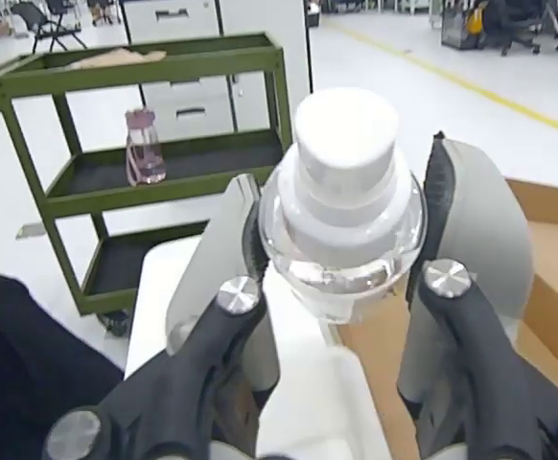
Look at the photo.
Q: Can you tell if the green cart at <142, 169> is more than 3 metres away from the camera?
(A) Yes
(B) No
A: (B)
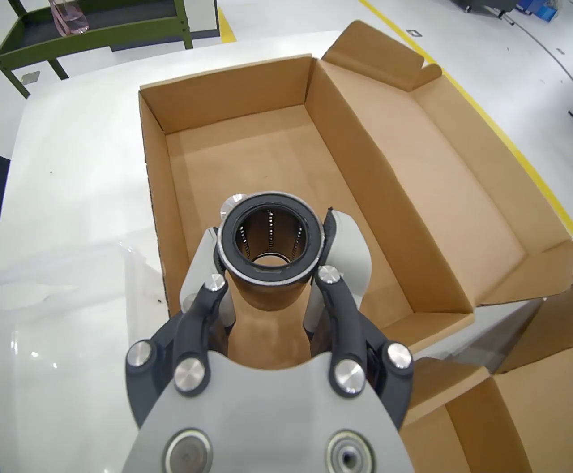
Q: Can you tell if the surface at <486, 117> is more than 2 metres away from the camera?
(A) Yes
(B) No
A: (B)
